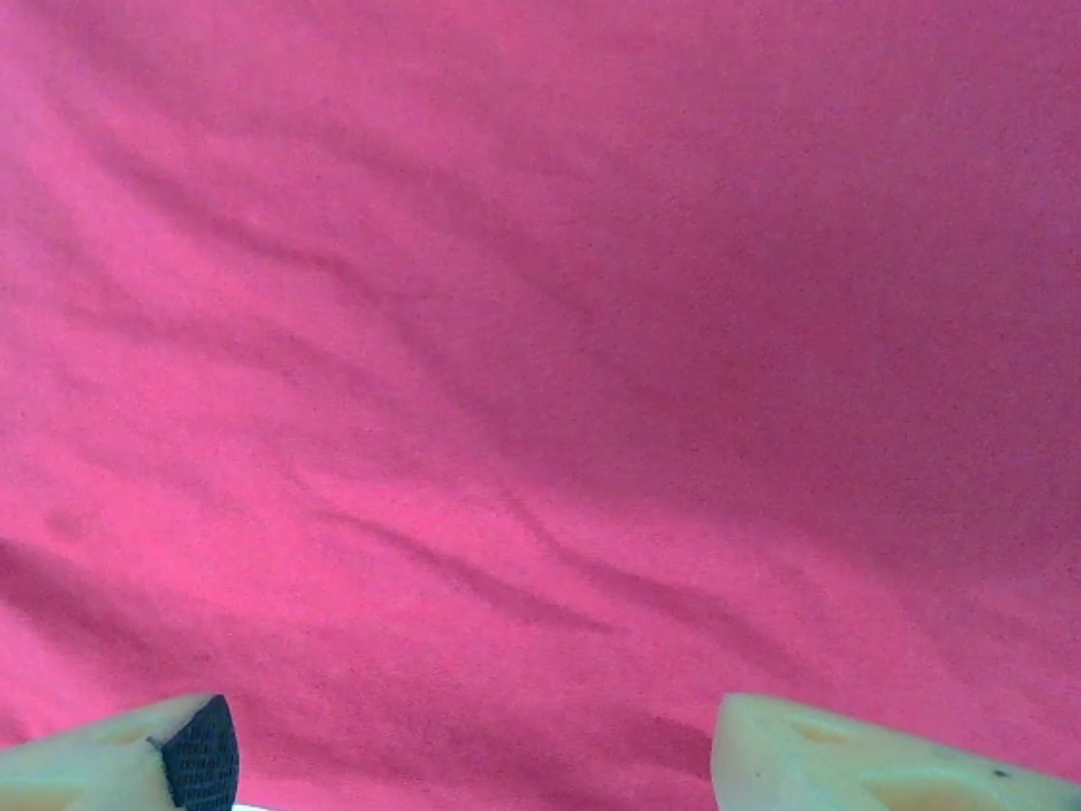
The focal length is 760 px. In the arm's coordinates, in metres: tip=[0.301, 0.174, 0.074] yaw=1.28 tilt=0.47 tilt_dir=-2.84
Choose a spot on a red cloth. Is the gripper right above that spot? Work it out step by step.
Red cloth: pixel (469, 366)
Spot straight below the gripper: (556, 598)
Gap right in the picture ≈ -0.017 m
Gap up in the picture ≈ 0.047 m
Picture right, in the arm's axes = (cos(yaw), sin(yaw)) = (cos(1.28), sin(1.28)) = (0.287, 0.958)
Picture up, in the arm's axes = (-sin(yaw), cos(yaw)) = (-0.958, 0.287)
Move = gap right × picture right + gap up × picture up = -0.017 × (0.287, 0.958) + 0.047 × (-0.958, 0.287) = (-0.050, -0.003) m
Target = tip + move = (0.301, 0.174) + (-0.050, -0.003) = (0.251, 0.171) m
Length of the move = √((-0.050)² + (-0.003)²) = 0.050 m
Lined up (within 0.02 m)? 0.050 ≥ 0.02, so no
